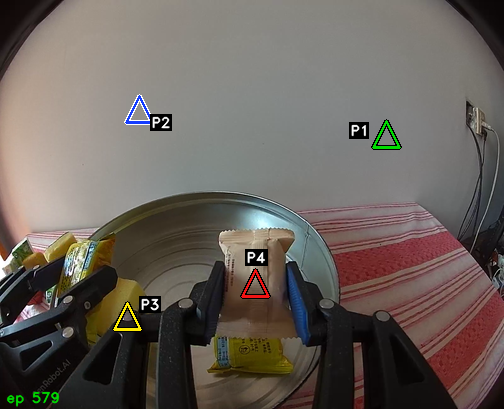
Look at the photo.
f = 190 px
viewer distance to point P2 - 23.2 centimeters.
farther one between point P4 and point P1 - Point P1.
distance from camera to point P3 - 6.3 centimeters.
